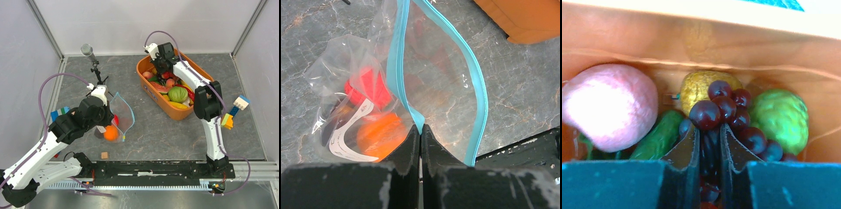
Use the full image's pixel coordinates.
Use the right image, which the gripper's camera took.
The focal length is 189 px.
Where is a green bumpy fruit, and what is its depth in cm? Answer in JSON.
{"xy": [780, 117], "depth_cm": 16.0}
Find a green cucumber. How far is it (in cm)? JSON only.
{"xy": [658, 139], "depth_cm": 15.5}
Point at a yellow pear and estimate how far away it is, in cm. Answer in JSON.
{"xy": [697, 89], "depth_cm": 16.3}
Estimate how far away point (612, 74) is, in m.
0.13
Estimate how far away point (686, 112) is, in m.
0.17
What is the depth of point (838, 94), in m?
0.15
